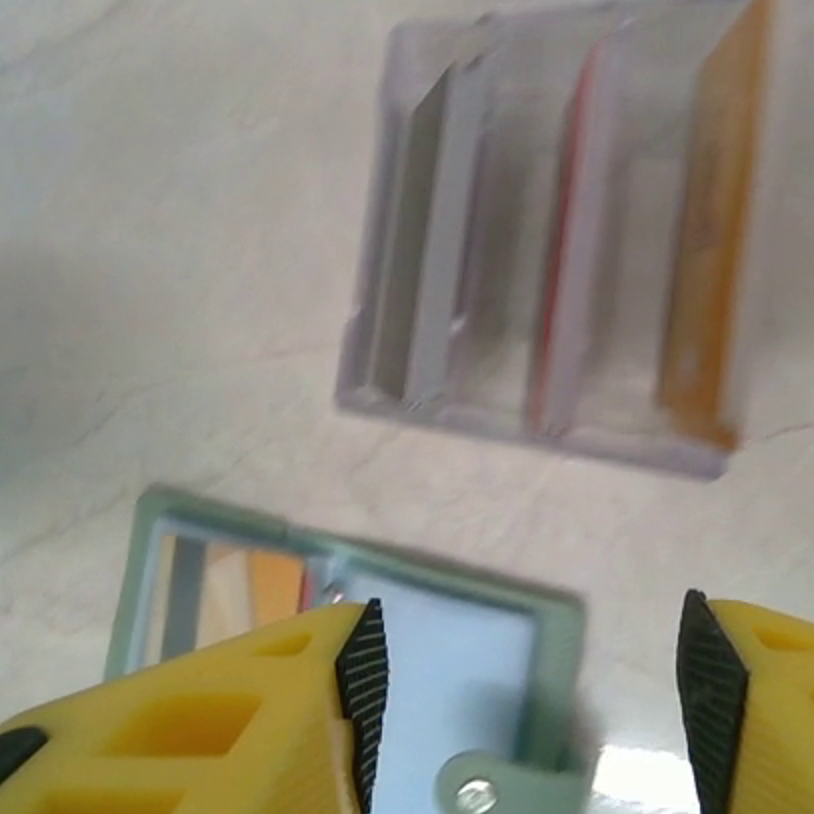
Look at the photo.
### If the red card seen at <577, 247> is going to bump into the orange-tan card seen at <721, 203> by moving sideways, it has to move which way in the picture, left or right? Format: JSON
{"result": "right"}

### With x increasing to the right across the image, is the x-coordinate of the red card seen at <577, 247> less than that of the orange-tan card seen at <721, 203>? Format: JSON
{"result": "yes"}

